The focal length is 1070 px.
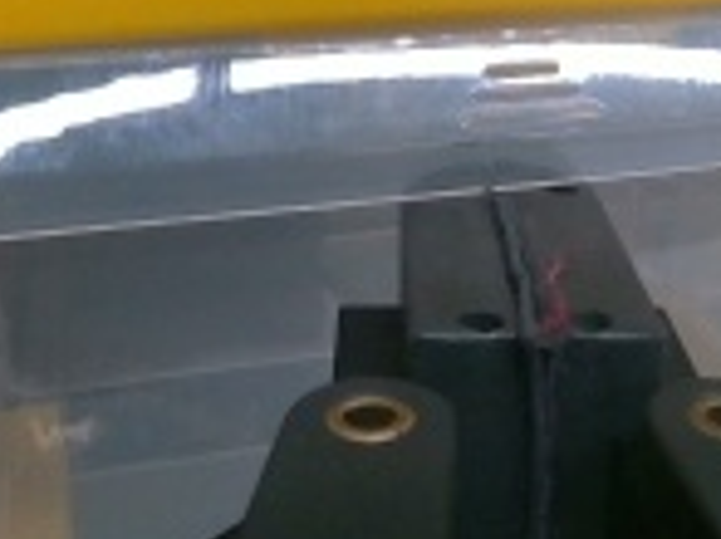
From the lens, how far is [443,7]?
0.088 metres

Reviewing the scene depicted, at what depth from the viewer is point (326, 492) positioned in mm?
68

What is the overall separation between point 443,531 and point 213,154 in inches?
1.63

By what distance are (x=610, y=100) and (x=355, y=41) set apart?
25mm

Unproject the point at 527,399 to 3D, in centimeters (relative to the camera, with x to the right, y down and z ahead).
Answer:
(1.3, 1.0, 8.4)

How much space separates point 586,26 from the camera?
0.308 feet

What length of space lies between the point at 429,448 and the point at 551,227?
0.105 feet

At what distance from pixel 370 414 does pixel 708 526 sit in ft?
0.081

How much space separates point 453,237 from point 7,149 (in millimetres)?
39

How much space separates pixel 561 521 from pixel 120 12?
53 mm

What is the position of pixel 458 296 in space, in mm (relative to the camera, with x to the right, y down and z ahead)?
(8, 2, 88)

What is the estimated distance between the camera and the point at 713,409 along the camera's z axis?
7.6cm

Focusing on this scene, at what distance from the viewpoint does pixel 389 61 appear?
91mm

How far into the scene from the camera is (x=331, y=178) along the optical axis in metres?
0.095

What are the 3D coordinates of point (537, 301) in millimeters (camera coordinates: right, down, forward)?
(14, 3, 87)

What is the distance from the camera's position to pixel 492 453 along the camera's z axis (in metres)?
0.085

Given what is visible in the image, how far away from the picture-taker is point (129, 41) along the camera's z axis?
84 mm

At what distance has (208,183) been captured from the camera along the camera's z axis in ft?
0.305
